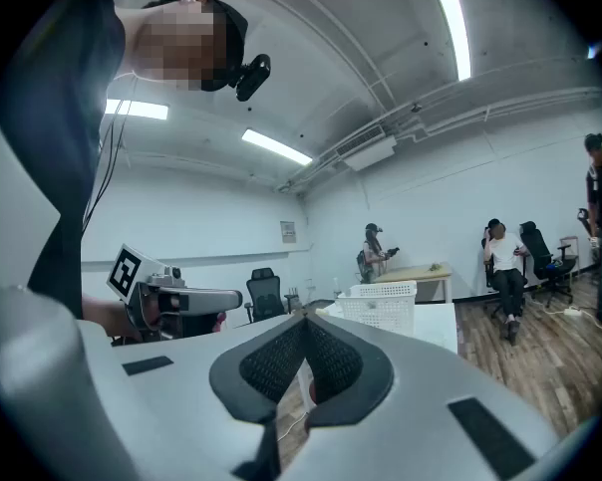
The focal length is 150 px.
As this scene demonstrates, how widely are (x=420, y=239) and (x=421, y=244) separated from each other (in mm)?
90

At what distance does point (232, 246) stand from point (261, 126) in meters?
2.21

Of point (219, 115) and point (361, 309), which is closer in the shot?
point (361, 309)

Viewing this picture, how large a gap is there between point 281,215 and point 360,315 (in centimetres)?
332.1

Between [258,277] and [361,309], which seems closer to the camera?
[361,309]

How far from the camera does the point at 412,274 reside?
1.75 m

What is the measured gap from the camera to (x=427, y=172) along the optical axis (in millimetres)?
2105

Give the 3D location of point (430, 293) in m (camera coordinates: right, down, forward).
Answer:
(2.244, 0.926, 2.070)

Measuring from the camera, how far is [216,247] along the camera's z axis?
2571 millimetres

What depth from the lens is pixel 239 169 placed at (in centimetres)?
270.0

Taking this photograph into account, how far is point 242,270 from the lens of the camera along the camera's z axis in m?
2.86

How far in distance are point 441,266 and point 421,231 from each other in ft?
2.85

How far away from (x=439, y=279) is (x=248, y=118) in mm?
3434

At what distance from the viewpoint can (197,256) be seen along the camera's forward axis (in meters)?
2.31

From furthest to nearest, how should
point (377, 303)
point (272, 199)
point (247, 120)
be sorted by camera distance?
point (272, 199), point (247, 120), point (377, 303)

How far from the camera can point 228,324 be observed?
243.8 cm

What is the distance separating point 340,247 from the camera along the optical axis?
3.46 m

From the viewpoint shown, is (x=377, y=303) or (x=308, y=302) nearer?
(x=377, y=303)

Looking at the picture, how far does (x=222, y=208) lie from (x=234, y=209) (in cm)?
24.8

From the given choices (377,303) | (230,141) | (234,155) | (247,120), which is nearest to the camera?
(377,303)

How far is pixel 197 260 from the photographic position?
233.5cm

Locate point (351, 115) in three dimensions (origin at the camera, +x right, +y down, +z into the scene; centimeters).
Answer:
(86.4, -219.0, 211.0)

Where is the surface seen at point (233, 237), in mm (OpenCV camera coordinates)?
(-1313, -58, 2821)
